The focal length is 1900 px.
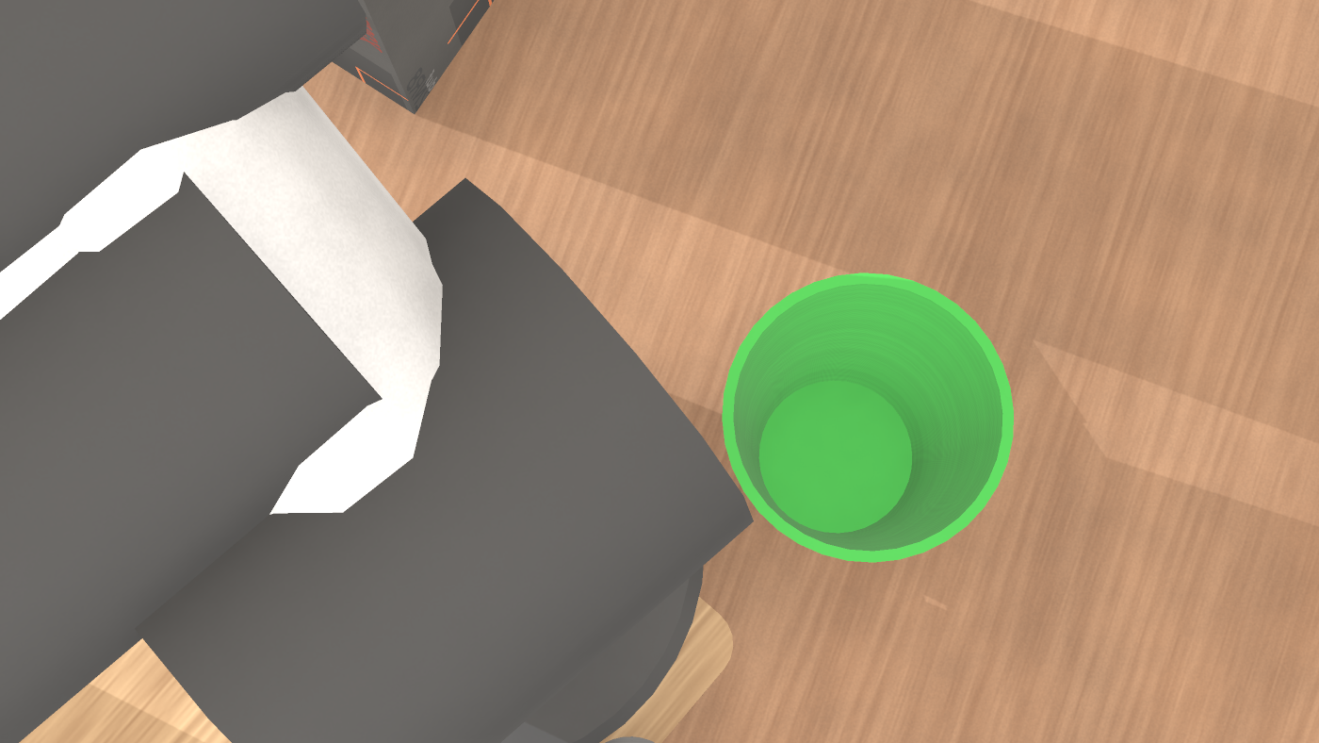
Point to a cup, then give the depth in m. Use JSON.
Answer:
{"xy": [868, 417], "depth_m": 0.602}

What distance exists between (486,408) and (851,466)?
229 millimetres

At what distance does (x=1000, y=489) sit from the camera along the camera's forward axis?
0.603m

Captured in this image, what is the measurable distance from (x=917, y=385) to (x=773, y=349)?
0.059 m

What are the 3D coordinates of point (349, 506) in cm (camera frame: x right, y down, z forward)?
(-6.4, 2.8, 39.0)

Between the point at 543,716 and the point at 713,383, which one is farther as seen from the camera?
the point at 713,383

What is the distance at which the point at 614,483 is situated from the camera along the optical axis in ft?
1.309

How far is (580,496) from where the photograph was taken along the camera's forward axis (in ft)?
1.304

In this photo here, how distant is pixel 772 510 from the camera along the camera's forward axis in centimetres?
50.2

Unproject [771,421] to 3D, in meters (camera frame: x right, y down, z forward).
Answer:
(0.035, 0.016, 0.602)

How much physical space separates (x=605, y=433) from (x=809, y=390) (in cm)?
21.6

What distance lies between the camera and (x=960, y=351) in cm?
52.3

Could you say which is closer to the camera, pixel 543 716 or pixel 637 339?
pixel 543 716

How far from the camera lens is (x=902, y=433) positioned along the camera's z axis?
0.601 m

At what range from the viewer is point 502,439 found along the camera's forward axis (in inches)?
15.44

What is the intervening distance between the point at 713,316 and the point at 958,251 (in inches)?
3.24

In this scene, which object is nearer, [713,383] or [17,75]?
[17,75]

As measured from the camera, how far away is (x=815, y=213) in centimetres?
61.7
